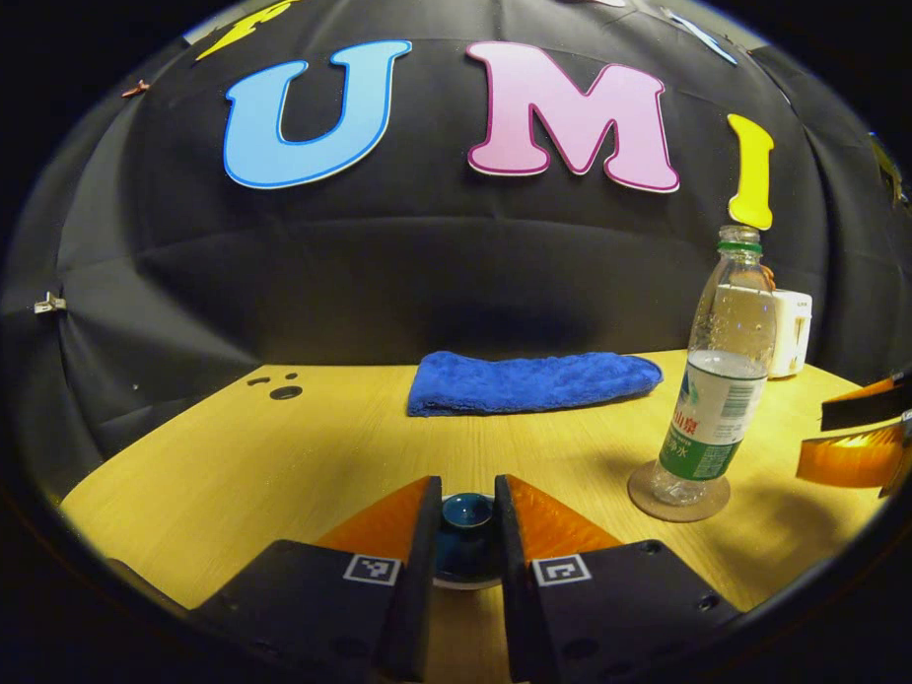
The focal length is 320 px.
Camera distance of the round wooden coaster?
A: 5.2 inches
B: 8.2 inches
B
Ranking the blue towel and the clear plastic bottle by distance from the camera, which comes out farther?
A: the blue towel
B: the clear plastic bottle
A
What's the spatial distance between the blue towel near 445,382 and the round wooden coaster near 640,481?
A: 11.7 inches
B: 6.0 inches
A
